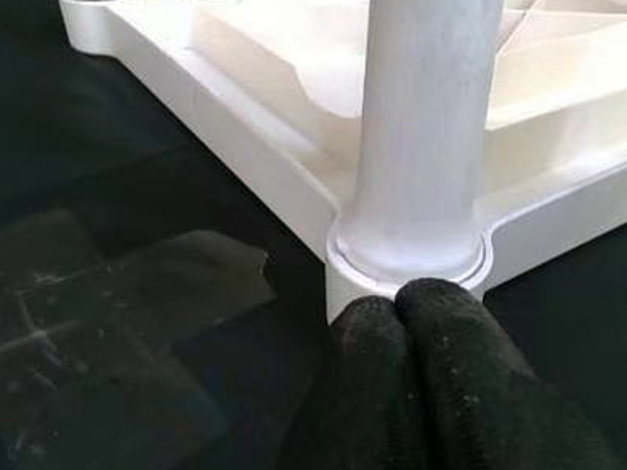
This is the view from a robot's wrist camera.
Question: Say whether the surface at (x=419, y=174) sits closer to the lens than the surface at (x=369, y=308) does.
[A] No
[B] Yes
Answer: A

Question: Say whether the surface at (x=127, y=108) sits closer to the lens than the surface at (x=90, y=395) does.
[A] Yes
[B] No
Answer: B

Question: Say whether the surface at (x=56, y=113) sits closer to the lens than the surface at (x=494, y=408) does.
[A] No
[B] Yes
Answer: A

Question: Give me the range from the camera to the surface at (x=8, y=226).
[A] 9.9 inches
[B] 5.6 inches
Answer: A

